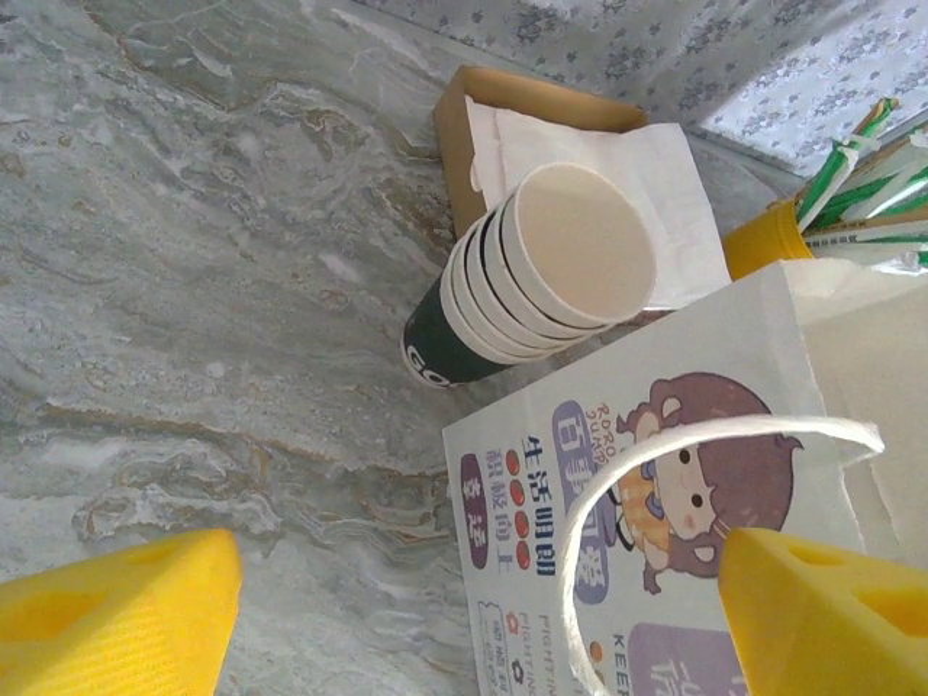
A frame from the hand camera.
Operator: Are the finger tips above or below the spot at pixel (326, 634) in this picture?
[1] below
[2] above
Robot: [2]
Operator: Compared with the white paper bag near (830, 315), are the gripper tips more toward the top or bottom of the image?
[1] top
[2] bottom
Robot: [2]
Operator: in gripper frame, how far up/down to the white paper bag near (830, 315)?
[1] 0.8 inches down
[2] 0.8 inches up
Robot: [1]
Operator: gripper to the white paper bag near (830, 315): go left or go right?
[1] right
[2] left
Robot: [1]
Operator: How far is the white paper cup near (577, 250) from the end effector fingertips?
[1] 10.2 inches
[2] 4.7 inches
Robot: [1]
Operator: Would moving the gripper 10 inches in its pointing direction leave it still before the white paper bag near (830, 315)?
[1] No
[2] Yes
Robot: [1]
